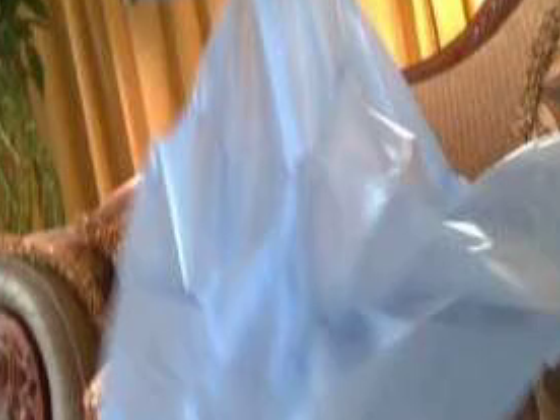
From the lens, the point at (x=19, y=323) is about 3.4 ft away.
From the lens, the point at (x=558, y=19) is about 4.3 ft away.
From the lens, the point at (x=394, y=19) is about 7.5 ft away.
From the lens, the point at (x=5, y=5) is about 6.8 ft away.
